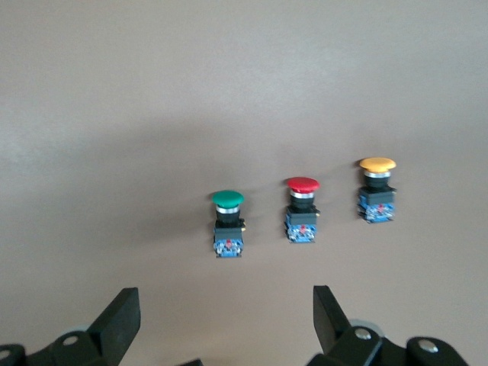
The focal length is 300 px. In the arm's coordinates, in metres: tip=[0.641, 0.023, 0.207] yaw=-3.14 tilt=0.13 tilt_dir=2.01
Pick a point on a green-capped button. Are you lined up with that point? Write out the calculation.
Green-capped button: pixel (224, 198)
Where the gripper would land: (226, 198)
Error right in the picture: about -0.002 m
Error up in the picture: about 0.000 m
Picture right, in the arm's axes = (cos(yaw), sin(yaw)) = (cos(-3.14), sin(-3.14)) = (-1.000, -0.002)
Picture up, in the arm's axes = (-sin(yaw), cos(yaw)) = (0.002, -1.000)
Move = error right * picture right + error up * picture up = -0.002 * (-1.000, -0.002) + 0.000 * (0.002, -1.000) = (0.002, 0.000) m
Target = tip + move = (0.641, 0.023) + (0.002, 0.000) = (0.643, 0.023) m
Distance to move = sqrt(0.002^2 + 0.000^2) = 0.002 m
Lined up (within 0.02 m)? 0.002 < 0.02, so yes
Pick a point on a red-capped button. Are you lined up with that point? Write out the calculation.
Red-capped button: pixel (302, 184)
Where the gripper would land: (226, 198)
Error right in the picture: about 0.090 m
Error up in the picture: about 0.014 m
Picture right, in the arm's axes = (cos(yaw), sin(yaw)) = (cos(-3.14), sin(-3.14)) = (-1.000, -0.002)
Picture up, in the arm's axes = (-sin(yaw), cos(yaw)) = (0.002, -1.000)
Move = error right * picture right + error up * picture up = 0.090 * (-1.000, -0.002) + 0.014 * (0.002, -1.000) = (-0.090, -0.014) m
Target = tip + move = (0.641, 0.023) + (-0.090, -0.014) = (0.551, 0.009) m
Distance to move = sqrt((-0.090)^2 + (-0.014)^2) = 0.091 m
Lined up (within 0.02 m)? 0.091 >= 0.02, so no
